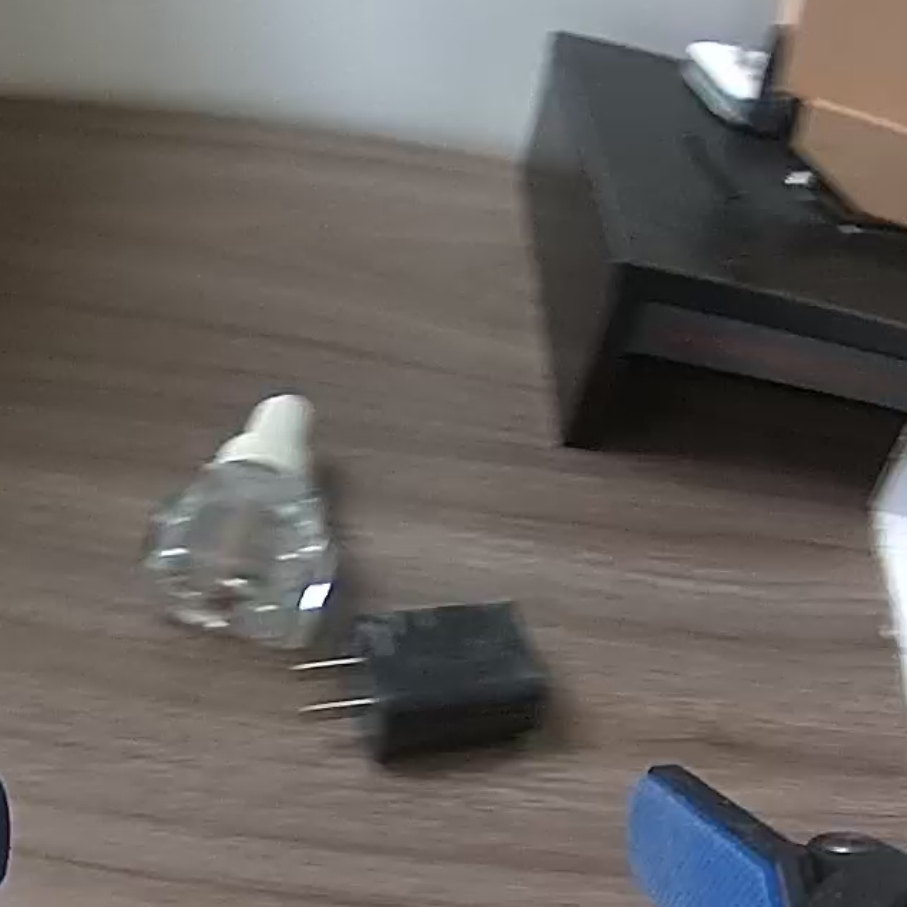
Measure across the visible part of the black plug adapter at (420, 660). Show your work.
Actual span ≈ 3.7 cm
Endpoints: (412, 609), (435, 750)
Apparent span = √((435 − 412)² + (750 − 609)²) = 143 px
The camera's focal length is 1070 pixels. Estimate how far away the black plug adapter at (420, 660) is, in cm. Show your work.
Depth = focal length × actual span ÷ apparent span = 1070 × 3.7 ÷ 143 = 27.7 cm
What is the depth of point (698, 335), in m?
0.38
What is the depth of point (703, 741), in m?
0.28
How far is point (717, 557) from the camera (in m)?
0.33
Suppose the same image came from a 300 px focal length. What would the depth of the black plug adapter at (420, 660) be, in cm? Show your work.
Depth = focal length × actual span ÷ apparent span = 300 × 3.7 ÷ 143 = 7.8 cm
